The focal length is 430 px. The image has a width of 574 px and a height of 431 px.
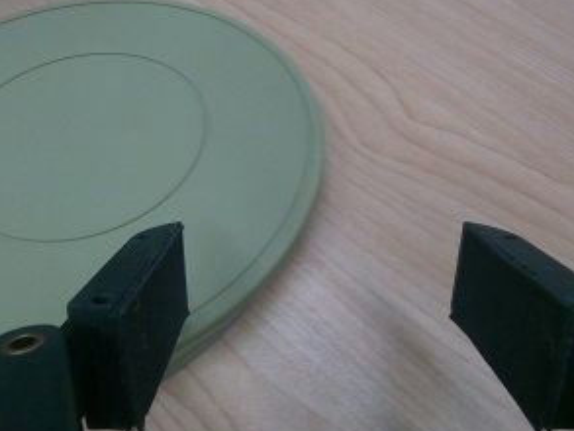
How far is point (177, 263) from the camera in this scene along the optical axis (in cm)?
8.8

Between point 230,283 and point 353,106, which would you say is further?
point 353,106

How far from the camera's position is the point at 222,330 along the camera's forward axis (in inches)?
4.81

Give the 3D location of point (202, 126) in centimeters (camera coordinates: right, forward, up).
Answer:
(-3.0, 15.3, 3.2)

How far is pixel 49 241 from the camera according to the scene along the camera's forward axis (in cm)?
11.6

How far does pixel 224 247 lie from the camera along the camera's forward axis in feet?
0.404

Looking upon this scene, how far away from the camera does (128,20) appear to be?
0.176 metres

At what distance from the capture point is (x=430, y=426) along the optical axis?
11.1 cm

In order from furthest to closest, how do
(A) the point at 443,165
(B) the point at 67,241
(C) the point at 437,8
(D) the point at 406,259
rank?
(C) the point at 437,8
(A) the point at 443,165
(D) the point at 406,259
(B) the point at 67,241

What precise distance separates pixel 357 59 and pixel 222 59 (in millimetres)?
61

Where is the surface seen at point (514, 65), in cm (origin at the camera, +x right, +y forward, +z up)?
(10.1, 19.0, 6.7)

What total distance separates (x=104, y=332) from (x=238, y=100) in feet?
0.376

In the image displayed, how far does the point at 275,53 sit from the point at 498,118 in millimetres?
94

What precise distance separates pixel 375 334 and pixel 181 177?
0.076m

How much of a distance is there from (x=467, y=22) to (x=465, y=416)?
179mm

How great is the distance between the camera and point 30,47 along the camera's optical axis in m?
0.167

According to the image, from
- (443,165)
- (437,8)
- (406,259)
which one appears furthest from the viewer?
(437,8)

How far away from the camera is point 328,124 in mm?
168

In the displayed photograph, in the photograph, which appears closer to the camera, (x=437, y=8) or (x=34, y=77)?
(x=34, y=77)

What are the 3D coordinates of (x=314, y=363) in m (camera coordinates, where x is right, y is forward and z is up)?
(0.008, 0.119, -0.042)

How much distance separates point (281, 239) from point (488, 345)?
6.6 cm

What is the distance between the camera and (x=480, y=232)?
89 mm

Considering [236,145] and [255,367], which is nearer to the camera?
[255,367]
